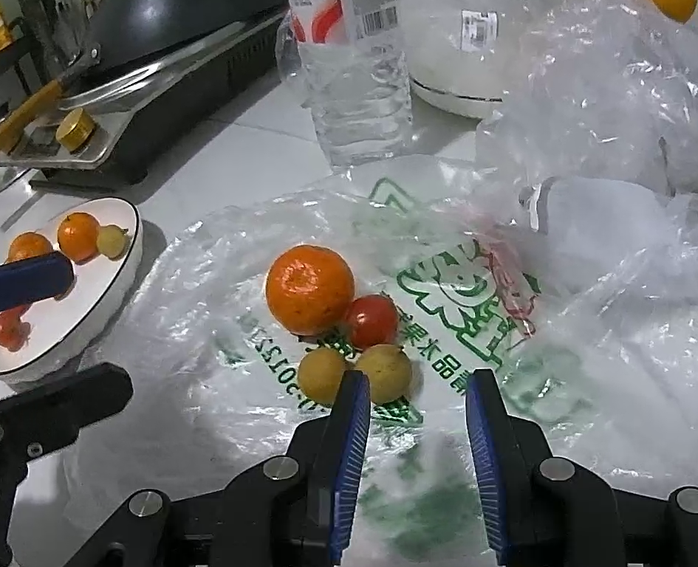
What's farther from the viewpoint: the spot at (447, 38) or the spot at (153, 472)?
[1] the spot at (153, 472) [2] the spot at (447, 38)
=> [2] the spot at (447, 38)
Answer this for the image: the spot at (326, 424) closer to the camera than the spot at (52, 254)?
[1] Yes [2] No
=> [1] Yes
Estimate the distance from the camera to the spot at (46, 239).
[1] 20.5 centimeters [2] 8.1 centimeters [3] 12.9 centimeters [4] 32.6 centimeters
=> [4] 32.6 centimeters
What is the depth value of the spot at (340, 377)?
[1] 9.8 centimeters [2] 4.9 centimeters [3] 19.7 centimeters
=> [3] 19.7 centimeters
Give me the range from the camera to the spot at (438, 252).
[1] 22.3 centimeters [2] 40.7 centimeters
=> [1] 22.3 centimeters
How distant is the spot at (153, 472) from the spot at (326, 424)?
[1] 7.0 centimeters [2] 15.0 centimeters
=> [2] 15.0 centimeters
